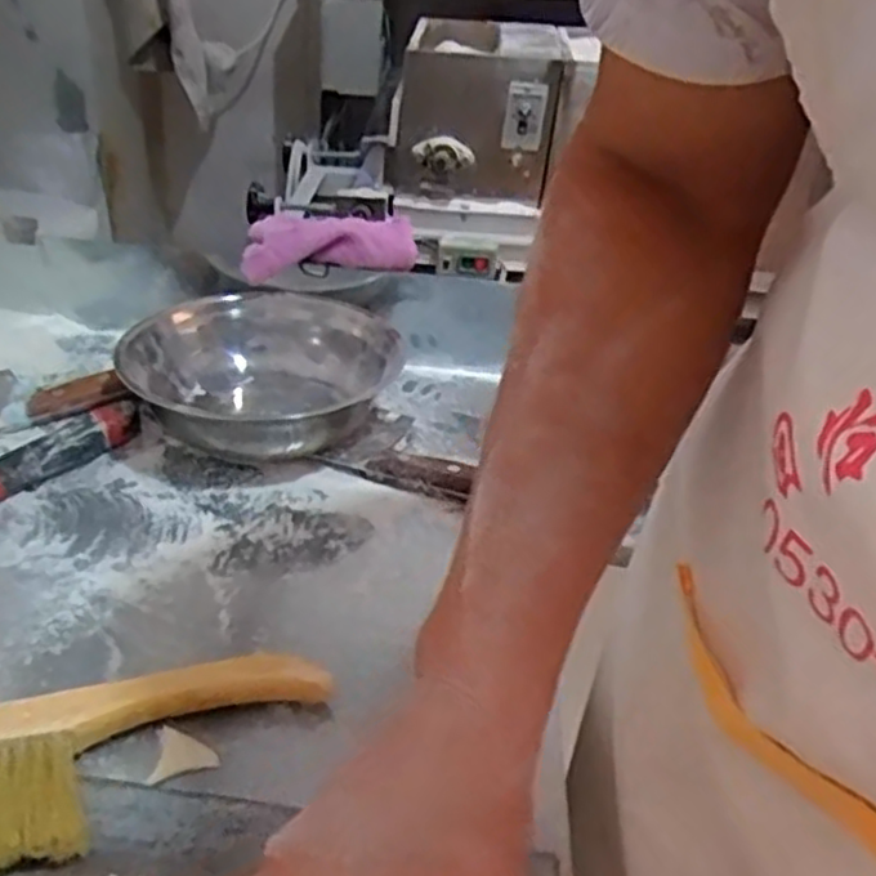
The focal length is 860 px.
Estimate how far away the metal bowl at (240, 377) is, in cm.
70.8
